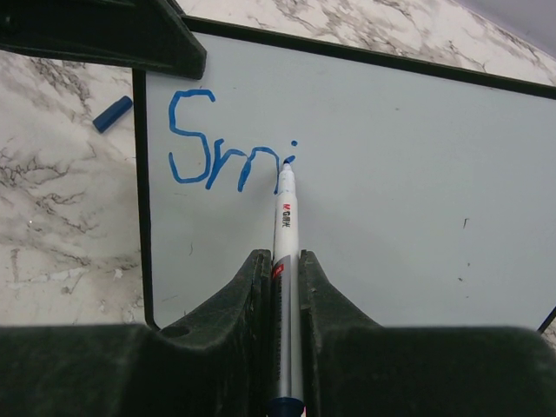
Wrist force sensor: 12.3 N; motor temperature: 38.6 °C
please estimate depth for the blue marker cap at (112, 113)
(in cm) Just the number. 34.8
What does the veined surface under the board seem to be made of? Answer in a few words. Marble or marble-look stone
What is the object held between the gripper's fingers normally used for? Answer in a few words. Writing or drawing
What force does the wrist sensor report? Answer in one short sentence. The wrist force sensor reports 12.3 N.
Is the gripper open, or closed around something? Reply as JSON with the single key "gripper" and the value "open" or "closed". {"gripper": "closed"}
How much further from the camera does the spot at (455, 80) appear to be than the spot at (399, 367)? (in cm) Just the number. 14.4
How much farther than the spot at (399, 384) is the spot at (114, 69) from the camera? (in cm) Just the number. 34.2
